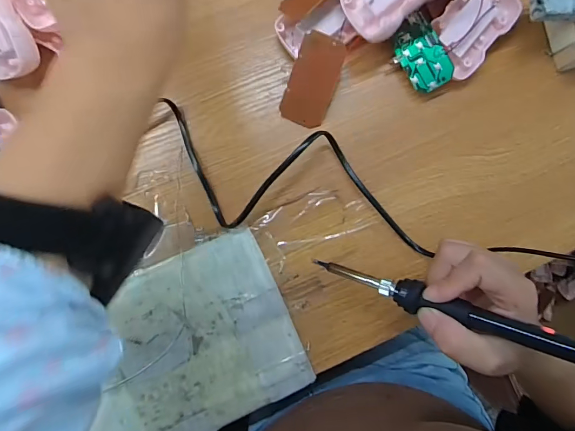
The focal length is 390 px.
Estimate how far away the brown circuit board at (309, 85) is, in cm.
32.9
